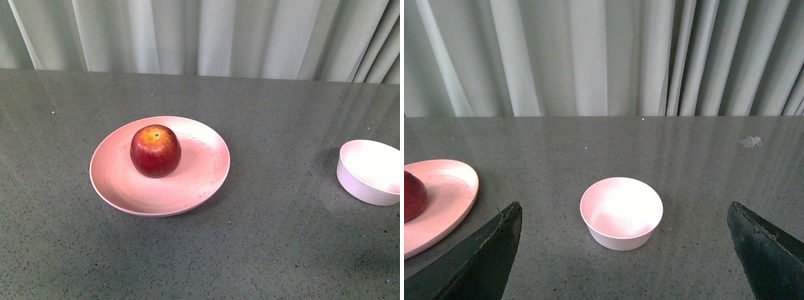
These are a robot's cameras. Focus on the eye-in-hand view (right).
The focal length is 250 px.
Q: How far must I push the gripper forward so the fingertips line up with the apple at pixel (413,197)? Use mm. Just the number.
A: 225
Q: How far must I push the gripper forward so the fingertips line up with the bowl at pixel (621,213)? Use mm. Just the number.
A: 231
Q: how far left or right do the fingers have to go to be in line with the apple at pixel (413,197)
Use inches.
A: left: 12.2
